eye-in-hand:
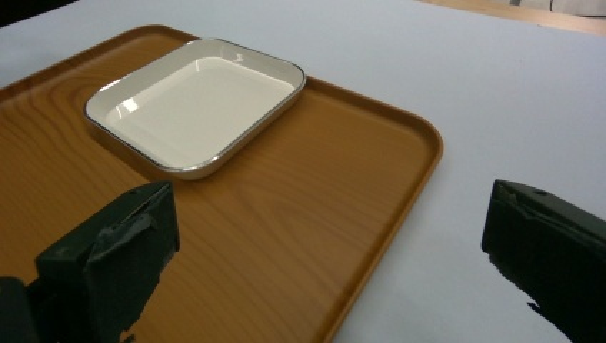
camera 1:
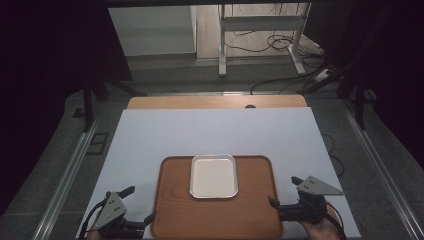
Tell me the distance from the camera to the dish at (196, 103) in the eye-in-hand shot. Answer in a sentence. The estimated depth of the dish at (196, 103) in the eye-in-hand shot from the camera is 0.284 m.
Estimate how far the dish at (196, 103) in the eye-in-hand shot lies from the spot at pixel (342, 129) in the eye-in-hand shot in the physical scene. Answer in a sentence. The spot at pixel (342, 129) in the eye-in-hand shot and the dish at (196, 103) in the eye-in-hand shot sit about 0.136 m from each other.
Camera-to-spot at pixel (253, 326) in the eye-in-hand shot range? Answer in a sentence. The distance between the lens and the spot at pixel (253, 326) in the eye-in-hand shot is 0.158 m.
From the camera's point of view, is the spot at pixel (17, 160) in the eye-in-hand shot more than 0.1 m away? yes
